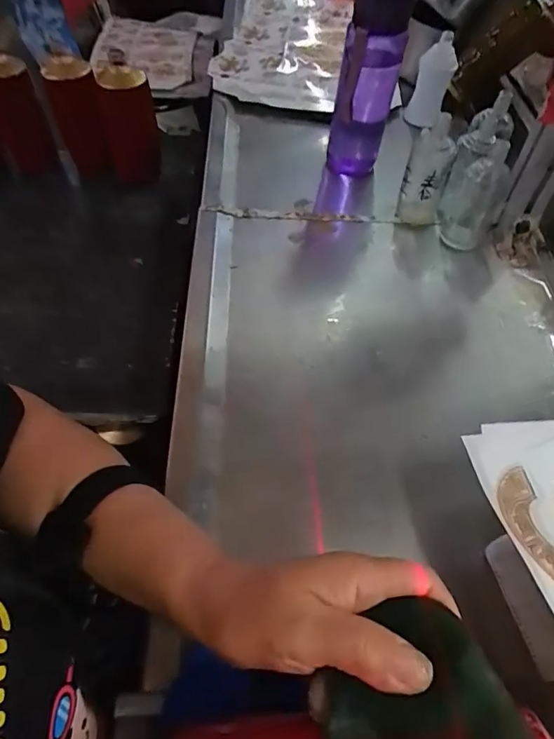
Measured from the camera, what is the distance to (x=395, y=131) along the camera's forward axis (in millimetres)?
741

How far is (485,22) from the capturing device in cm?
68.4

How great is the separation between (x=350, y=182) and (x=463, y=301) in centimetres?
24.0

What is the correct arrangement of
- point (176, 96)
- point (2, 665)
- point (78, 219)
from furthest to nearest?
point (176, 96) → point (78, 219) → point (2, 665)

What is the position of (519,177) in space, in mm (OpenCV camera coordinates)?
(282, -222, 541)

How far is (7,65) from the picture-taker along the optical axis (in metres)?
0.721

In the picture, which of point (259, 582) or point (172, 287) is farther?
point (172, 287)

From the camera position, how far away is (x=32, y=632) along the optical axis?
0.227 m

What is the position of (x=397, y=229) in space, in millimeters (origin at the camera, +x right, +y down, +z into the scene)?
(155, -181, 602)

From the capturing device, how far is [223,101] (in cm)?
71.6

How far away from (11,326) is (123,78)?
39.7cm

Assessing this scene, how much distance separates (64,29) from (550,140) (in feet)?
3.787

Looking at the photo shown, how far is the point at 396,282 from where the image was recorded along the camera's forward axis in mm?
544

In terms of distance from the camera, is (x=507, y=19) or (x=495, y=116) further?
(x=507, y=19)

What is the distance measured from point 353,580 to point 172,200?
72.1 centimetres

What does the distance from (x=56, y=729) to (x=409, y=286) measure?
49.6 centimetres

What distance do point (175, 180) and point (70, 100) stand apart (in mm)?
204

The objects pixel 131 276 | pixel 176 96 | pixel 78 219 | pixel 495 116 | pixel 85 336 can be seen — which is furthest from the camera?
pixel 176 96

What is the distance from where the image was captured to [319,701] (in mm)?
217

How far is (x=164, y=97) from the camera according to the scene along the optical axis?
1200 mm

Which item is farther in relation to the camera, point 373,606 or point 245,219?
point 245,219

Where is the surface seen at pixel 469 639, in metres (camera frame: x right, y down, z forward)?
(0.088, 0.124, 0.214)

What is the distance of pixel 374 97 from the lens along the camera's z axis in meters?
0.584
